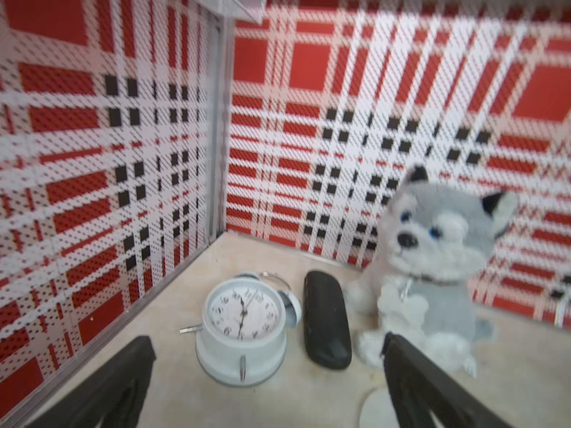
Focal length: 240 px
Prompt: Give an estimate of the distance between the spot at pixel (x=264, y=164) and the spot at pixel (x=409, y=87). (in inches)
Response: 11.3

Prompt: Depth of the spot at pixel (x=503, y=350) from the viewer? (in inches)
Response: 15.6

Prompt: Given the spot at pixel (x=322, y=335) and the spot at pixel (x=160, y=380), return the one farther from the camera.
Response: spot at pixel (x=322, y=335)

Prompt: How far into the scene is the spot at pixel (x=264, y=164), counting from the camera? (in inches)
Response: 20.4

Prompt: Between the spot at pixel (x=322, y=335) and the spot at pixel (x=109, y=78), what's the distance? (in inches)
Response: 15.0

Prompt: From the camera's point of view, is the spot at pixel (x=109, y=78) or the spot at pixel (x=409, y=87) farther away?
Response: spot at pixel (x=409, y=87)

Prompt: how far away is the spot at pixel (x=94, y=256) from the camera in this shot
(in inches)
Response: 11.6

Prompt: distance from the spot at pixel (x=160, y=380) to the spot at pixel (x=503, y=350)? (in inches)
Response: 19.2

